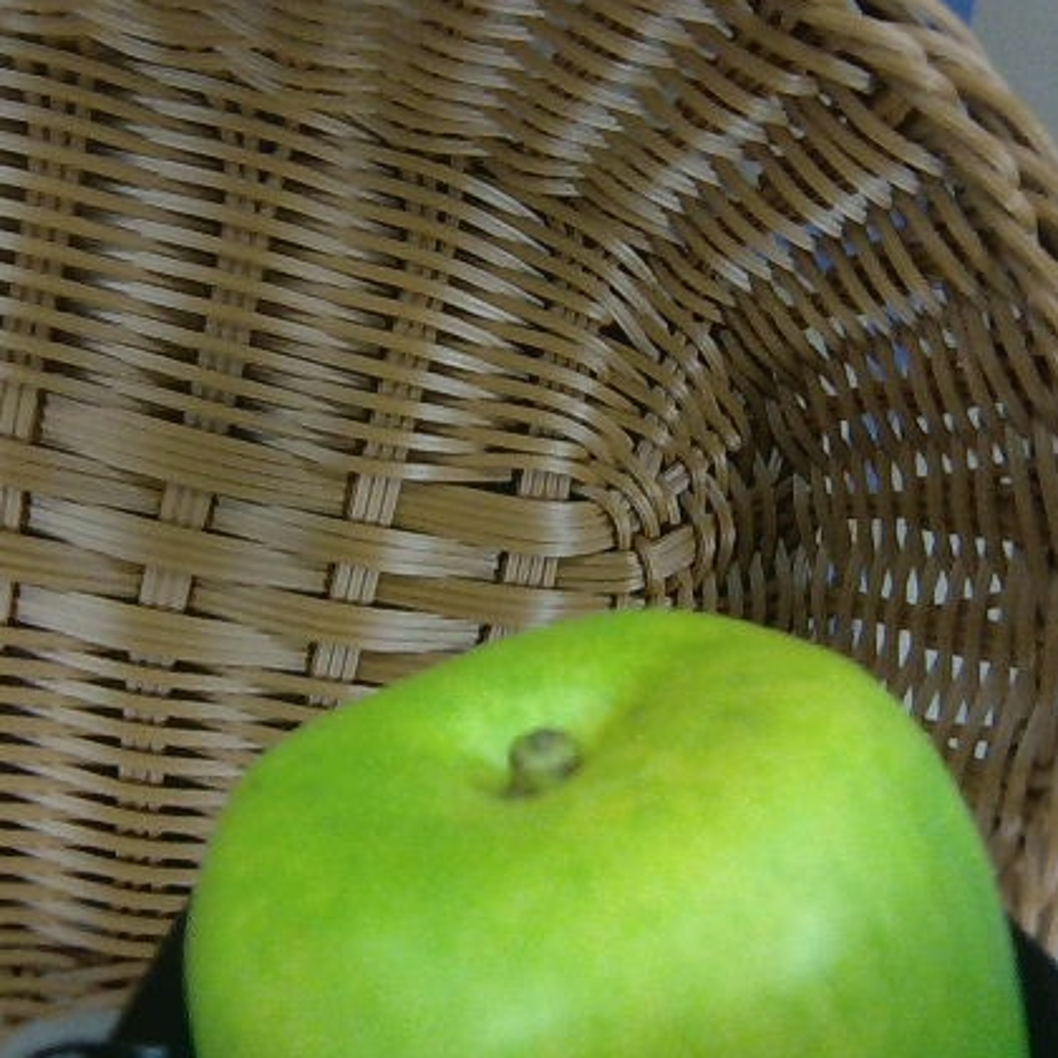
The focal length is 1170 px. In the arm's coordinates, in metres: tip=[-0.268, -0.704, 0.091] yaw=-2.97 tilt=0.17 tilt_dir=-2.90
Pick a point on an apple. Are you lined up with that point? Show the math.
Apple: at (643, 840)
Spot straight below the gripper: (479, 718)
Gap right in the image ≈ -0.002 m
Gap up in the image ≈ 0.024 m, after correcting for the viewing angle (in raw pixels, the point is below the landing spot)
Image right, in the arm's axes = (cos(yaw), sin(yaw)) = (cos(-2.97), sin(-2.97)) = (-0.985, -0.171)
Image up, in the arm's axes = (-sin(yaw), cos(yaw)) = (0.171, -0.985)
Move = gap right × image right + gap up × image up = -0.002 × (-0.985, -0.171) + 0.024 × (0.171, -0.985) = (0.006, -0.023) m
Target = tip + move = (-0.268, -0.704) + (0.006, -0.023) = (-0.262, -0.727) m
Length of the move = √(0.006² + (-0.023)²) = 0.024 m
Lined up (within 0.02 m)? 0.024 ≥ 0.02, so no
